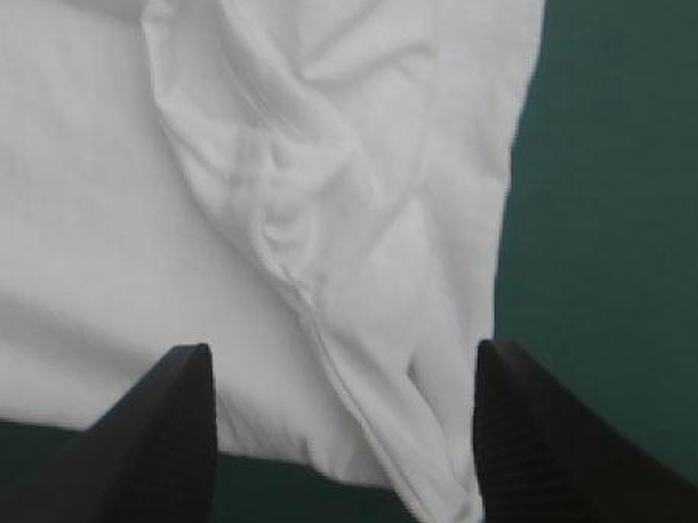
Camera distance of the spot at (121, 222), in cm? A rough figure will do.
26 cm

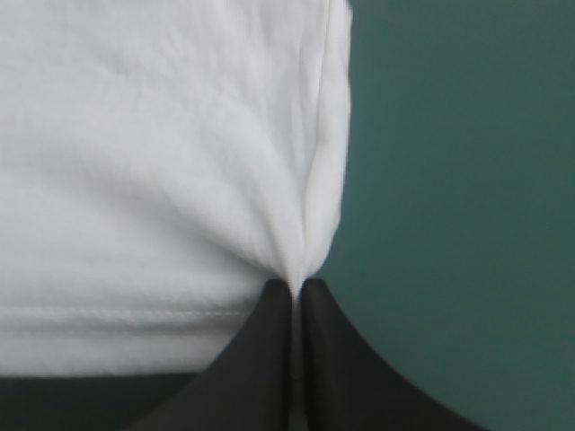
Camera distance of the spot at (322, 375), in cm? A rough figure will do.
8 cm

